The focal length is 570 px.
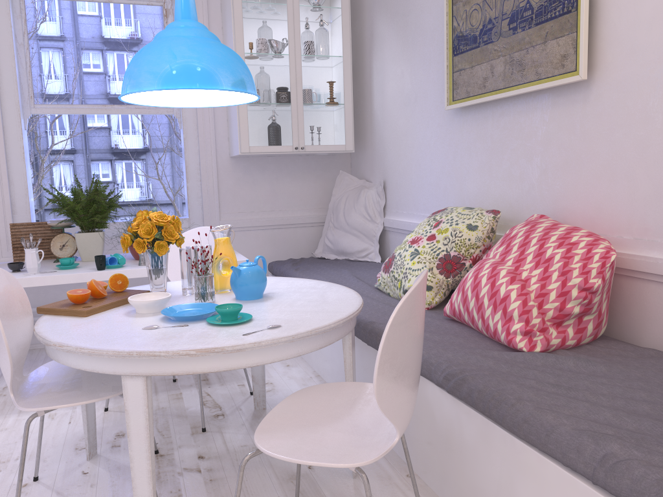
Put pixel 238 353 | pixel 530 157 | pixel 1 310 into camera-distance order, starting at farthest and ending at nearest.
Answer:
pixel 530 157 > pixel 1 310 > pixel 238 353

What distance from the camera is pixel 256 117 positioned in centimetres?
381

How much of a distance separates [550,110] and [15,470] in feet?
8.33

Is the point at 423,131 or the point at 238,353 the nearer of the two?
the point at 238,353

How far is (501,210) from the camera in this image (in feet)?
8.89

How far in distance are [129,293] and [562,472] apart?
163 cm

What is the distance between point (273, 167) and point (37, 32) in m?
1.80

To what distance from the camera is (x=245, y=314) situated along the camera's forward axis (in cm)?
188

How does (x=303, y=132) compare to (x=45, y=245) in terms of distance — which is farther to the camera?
(x=303, y=132)

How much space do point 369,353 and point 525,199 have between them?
97 cm

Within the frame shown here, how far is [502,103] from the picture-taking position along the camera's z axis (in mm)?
2644

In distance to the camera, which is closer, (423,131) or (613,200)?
(613,200)

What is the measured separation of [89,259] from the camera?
11.2 ft

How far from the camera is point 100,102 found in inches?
157

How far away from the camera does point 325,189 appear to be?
444 cm

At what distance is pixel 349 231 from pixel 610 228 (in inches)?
84.4

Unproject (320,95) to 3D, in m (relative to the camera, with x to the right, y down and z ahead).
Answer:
(-0.07, -1.05, 3.94)

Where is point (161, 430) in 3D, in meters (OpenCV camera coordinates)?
(-0.74, 0.80, 2.51)

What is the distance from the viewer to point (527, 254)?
2048 millimetres

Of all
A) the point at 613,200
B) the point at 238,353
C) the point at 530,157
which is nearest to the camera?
the point at 238,353

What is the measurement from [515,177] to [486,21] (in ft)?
2.36

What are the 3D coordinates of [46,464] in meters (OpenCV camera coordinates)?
(-1.11, 0.84, 2.24)

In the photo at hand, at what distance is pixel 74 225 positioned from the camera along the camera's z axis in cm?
354
